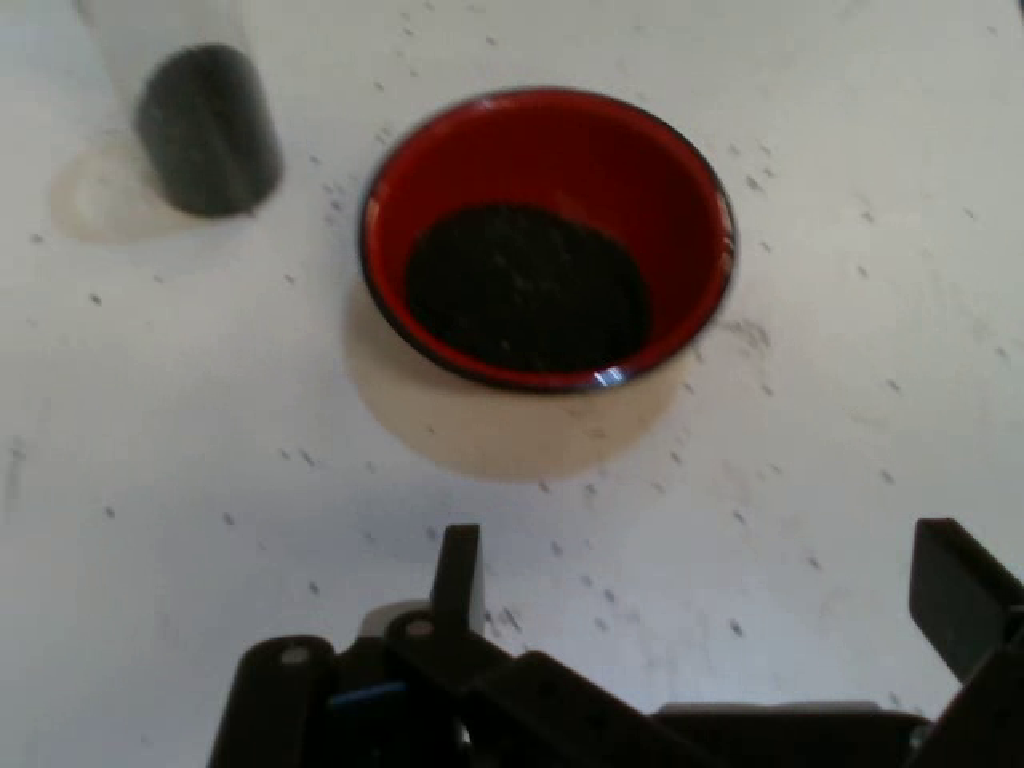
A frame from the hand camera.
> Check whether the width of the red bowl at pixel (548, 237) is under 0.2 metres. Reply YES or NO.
YES
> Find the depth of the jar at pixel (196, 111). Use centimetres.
41.8 centimetres
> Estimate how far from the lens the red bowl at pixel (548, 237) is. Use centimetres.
44.2 centimetres
